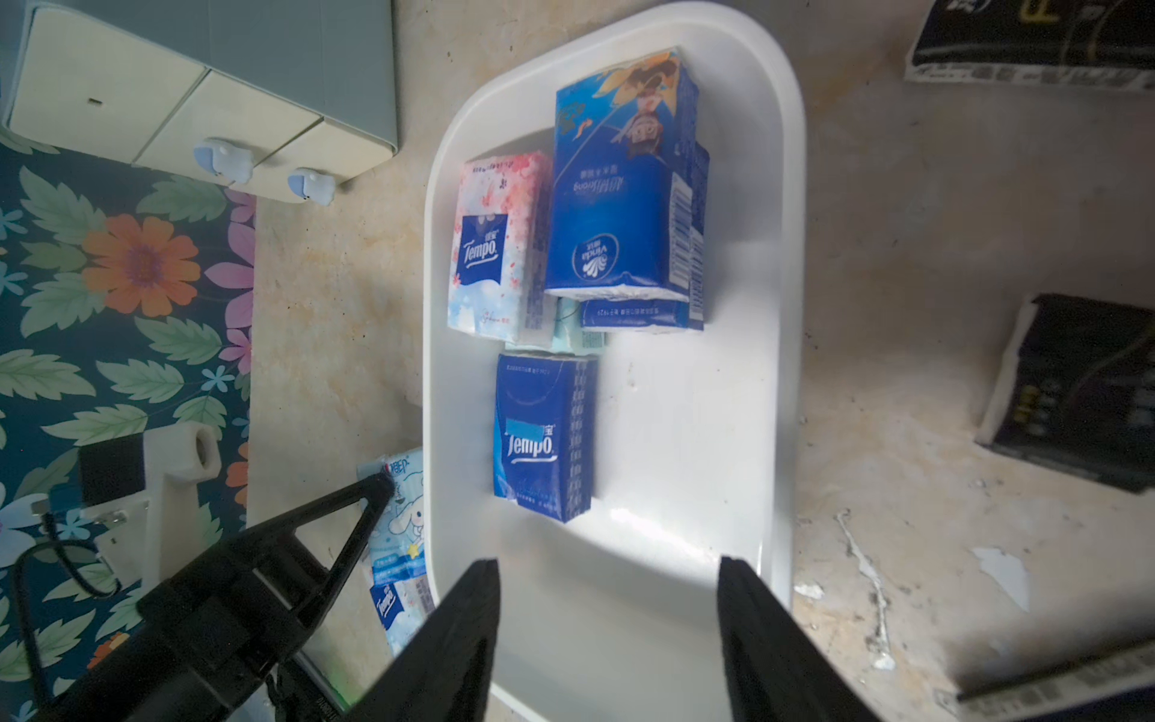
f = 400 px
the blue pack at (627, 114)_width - 4.9 cm.
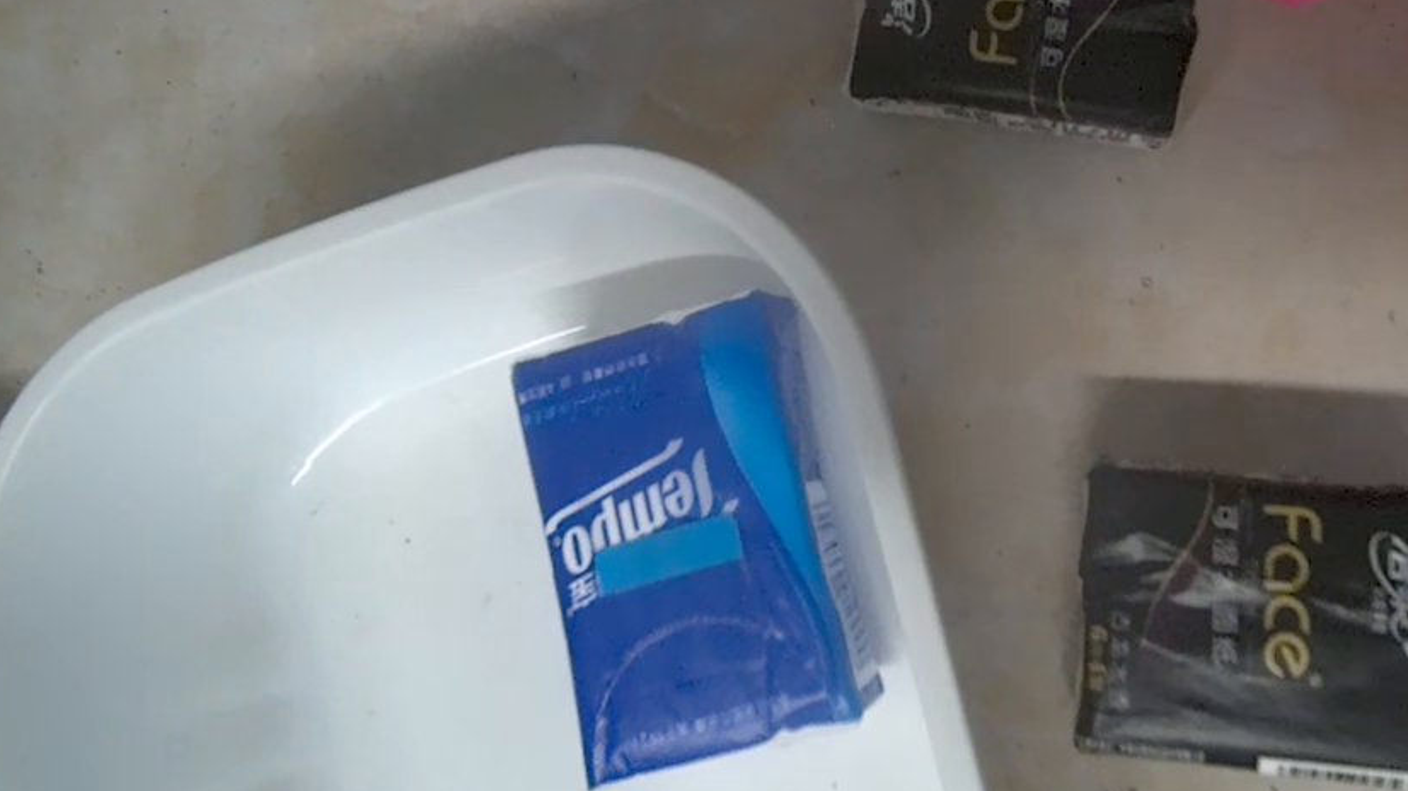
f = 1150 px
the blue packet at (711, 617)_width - 5.1 cm.
